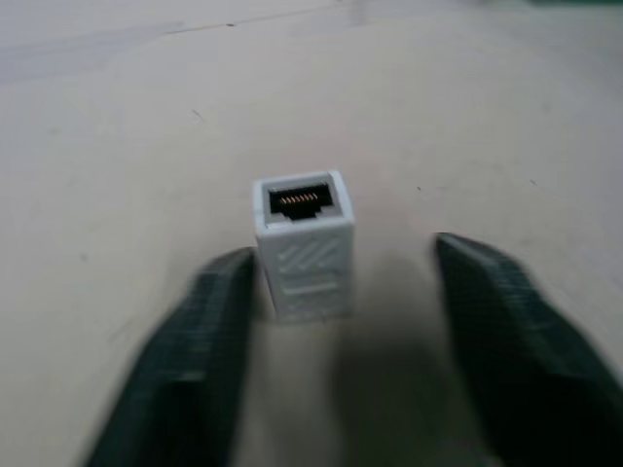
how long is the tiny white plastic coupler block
0.037 m
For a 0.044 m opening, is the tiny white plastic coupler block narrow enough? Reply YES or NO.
YES
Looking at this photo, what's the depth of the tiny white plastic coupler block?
0.086 m
